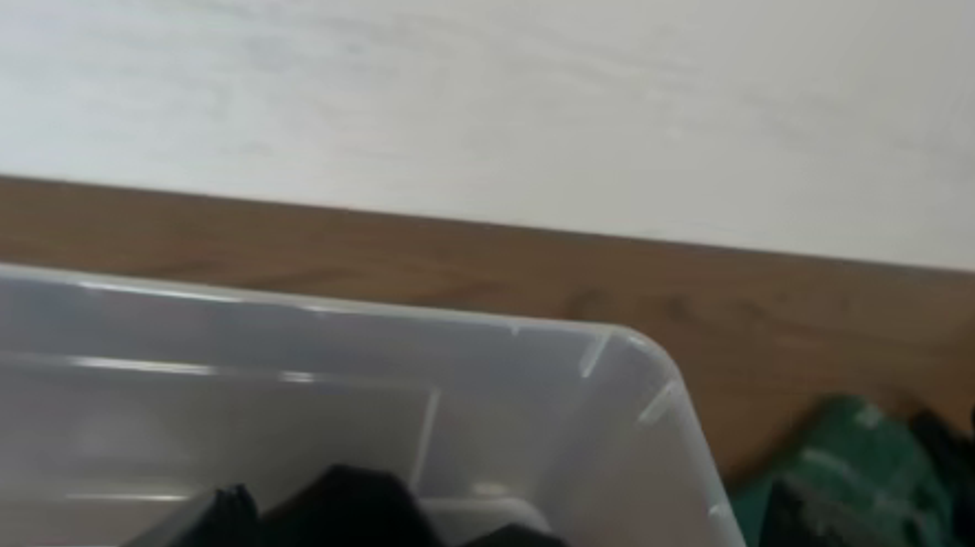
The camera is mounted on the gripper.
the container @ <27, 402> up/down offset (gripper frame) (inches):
down by 3.8
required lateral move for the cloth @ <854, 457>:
right
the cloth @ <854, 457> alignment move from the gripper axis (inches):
right by 8.7, then down by 8.9
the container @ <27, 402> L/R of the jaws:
left
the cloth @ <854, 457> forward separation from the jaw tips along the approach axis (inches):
10.6
